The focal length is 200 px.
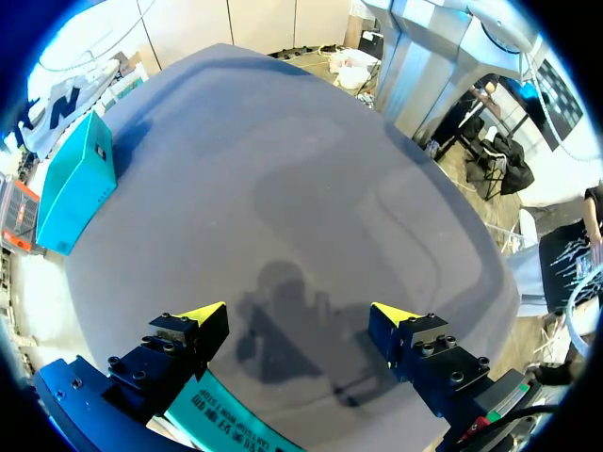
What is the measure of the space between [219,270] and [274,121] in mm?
332

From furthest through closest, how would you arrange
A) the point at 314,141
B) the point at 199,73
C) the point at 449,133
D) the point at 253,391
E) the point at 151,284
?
the point at 449,133
the point at 199,73
the point at 314,141
the point at 151,284
the point at 253,391

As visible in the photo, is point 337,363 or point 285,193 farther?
point 285,193

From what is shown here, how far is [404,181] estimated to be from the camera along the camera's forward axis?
363 millimetres

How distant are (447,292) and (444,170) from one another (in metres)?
1.589

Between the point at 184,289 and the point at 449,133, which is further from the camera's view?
the point at 449,133

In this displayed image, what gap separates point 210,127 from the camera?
0.390m

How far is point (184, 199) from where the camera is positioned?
13.02 inches

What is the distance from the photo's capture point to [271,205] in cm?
33.3

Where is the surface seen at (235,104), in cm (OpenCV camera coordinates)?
(-16.6, -32.1, 41.8)

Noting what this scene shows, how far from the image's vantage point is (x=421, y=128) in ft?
2.131

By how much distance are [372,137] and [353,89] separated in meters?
1.799

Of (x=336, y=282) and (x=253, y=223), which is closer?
(x=336, y=282)

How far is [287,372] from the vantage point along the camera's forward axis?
0.817 ft

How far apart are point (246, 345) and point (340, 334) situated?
14.5 centimetres

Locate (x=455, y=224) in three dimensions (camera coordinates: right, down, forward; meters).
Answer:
(0.341, -0.013, 0.341)

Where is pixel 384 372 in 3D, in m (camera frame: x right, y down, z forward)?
(0.142, 0.239, 0.250)

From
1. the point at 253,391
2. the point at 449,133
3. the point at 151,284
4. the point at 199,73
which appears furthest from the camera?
the point at 449,133

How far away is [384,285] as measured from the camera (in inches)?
11.73

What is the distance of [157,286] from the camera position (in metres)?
0.277

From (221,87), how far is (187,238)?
0.468 m

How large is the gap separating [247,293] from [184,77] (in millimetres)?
788

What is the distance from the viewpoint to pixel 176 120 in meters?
0.403
